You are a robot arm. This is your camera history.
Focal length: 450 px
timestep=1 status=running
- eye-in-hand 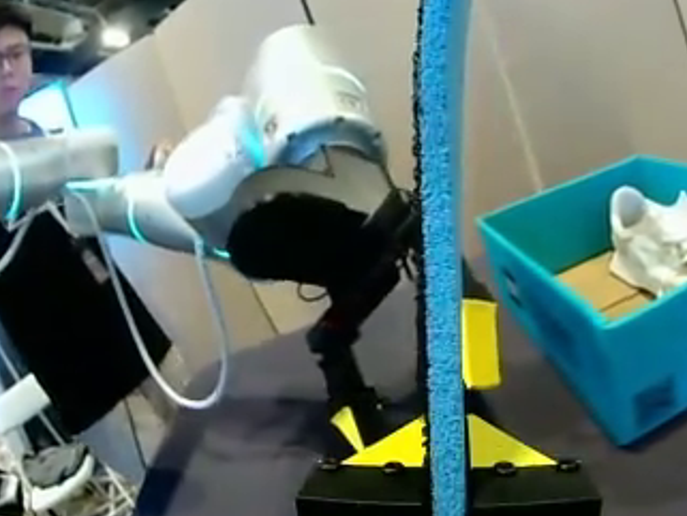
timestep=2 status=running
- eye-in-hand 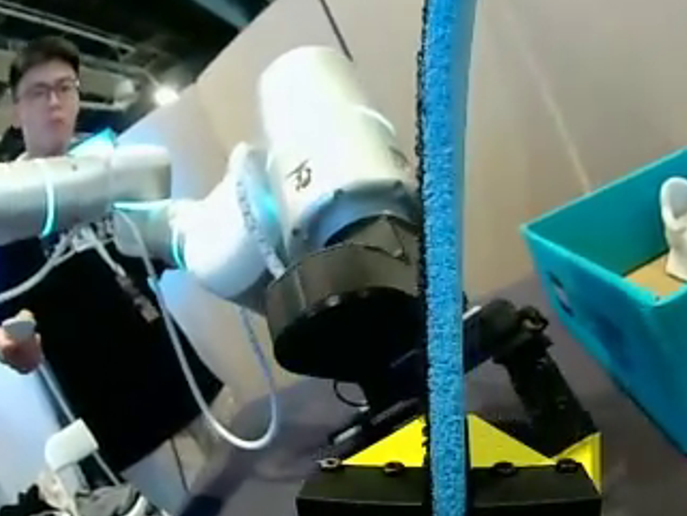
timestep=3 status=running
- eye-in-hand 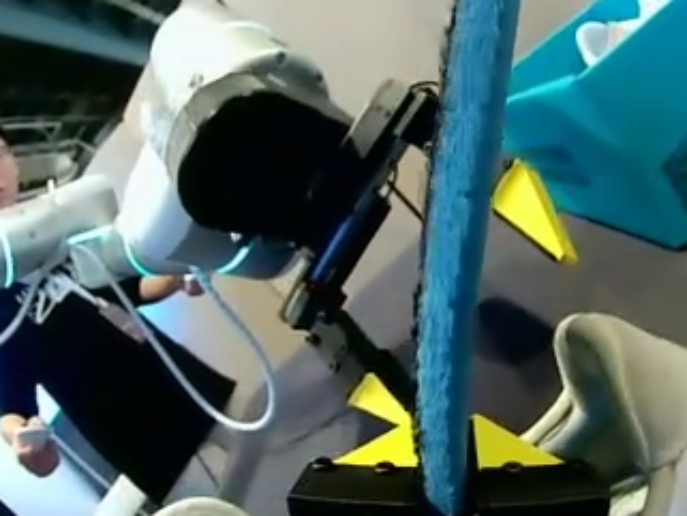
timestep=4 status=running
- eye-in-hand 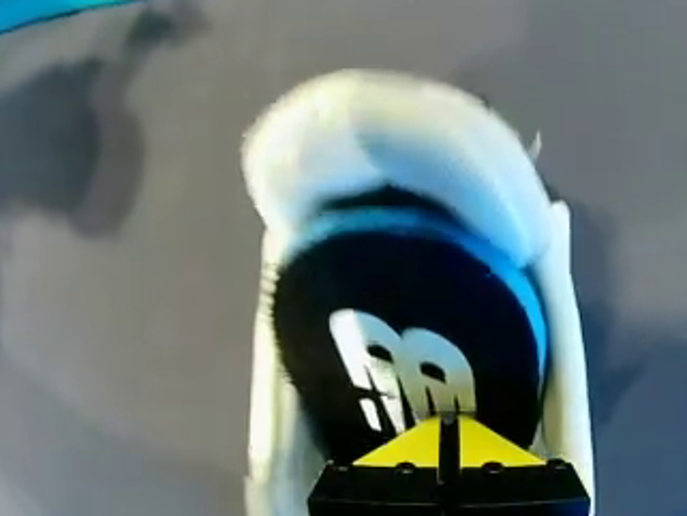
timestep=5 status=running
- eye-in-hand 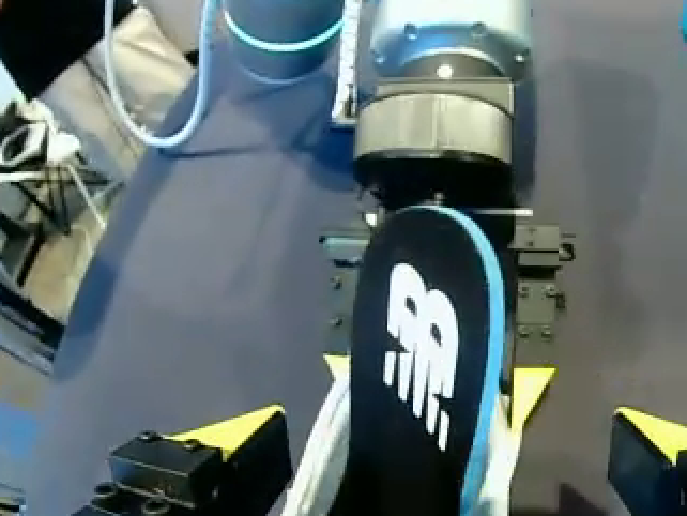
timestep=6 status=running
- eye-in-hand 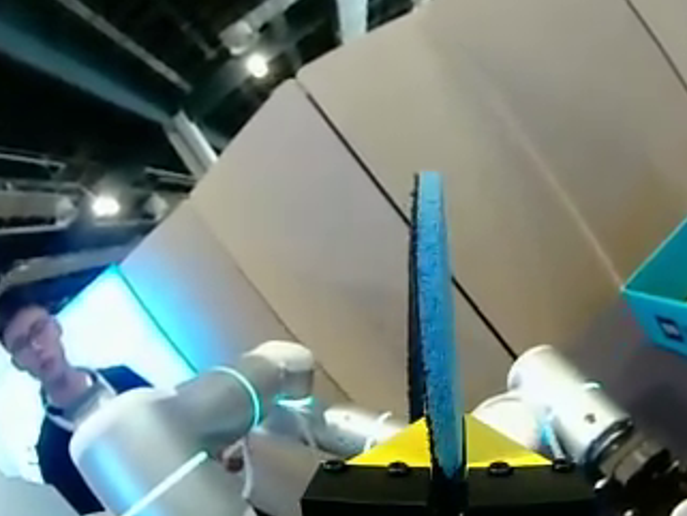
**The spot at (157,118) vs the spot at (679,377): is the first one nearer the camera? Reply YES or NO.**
NO

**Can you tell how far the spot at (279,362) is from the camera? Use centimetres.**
~68.9 centimeters

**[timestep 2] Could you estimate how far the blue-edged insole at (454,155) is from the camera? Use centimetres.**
~7.4 centimeters

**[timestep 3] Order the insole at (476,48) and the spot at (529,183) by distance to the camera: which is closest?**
the insole at (476,48)

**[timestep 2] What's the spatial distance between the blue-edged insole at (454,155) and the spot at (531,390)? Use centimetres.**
~14.4 centimeters

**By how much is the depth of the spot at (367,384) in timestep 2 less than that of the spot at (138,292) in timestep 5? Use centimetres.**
16.8 centimeters

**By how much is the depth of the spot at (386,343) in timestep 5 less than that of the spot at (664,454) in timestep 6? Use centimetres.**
21.4 centimeters

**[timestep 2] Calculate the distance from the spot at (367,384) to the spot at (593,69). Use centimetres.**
~171.7 centimeters

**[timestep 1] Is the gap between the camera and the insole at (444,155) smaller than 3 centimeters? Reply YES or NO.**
NO

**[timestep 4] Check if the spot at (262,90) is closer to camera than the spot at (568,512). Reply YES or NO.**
NO

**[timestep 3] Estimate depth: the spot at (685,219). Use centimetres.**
~23.4 centimeters

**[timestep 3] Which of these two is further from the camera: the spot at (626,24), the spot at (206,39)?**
the spot at (626,24)

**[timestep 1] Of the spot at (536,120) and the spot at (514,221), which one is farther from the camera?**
the spot at (536,120)

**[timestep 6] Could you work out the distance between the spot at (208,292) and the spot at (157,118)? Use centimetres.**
~483.8 centimeters

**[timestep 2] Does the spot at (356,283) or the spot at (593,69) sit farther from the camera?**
the spot at (593,69)

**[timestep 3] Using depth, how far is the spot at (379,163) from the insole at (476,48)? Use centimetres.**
~14.3 centimeters

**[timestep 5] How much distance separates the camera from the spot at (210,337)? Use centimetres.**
~34.2 centimeters

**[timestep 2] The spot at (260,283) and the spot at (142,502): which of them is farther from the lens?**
the spot at (142,502)

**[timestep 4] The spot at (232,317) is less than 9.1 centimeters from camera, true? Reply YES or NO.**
NO

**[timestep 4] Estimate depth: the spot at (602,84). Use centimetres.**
~15.2 centimeters

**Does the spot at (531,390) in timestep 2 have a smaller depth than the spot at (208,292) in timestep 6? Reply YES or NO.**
YES

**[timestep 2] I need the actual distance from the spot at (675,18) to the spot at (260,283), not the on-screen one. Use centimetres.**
~181.5 centimeters

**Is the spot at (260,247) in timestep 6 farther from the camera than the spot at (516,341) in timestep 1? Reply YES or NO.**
YES

